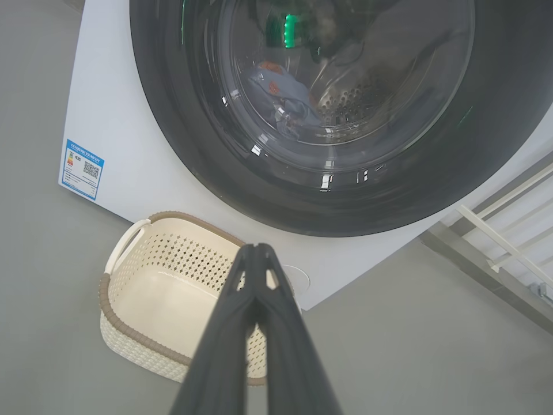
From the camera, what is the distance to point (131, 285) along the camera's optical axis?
50.5cm

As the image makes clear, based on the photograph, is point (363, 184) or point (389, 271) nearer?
point (363, 184)

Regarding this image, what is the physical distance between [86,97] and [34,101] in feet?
1.08

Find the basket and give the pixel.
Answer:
(171, 257)

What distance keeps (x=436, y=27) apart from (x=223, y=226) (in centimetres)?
44.1

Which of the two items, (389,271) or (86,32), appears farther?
(389,271)

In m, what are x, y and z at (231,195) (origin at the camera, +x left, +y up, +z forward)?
(0.074, 0.020, 0.465)

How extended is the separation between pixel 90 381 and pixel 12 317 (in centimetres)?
14.3

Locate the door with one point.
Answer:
[483, 143]

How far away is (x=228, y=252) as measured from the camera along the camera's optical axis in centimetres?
55.3

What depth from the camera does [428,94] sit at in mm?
374

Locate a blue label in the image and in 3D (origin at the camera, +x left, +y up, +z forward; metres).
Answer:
(82, 169), at (0.381, 0.075, 0.530)

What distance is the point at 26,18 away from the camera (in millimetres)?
804

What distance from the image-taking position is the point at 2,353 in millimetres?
329

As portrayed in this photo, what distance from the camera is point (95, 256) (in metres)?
0.49

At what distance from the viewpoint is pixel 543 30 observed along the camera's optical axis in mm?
288

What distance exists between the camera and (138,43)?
0.37 meters

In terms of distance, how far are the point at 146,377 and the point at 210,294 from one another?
0.20m

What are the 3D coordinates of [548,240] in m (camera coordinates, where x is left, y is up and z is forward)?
(-1.326, -0.158, 1.353)

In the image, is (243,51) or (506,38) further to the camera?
(243,51)
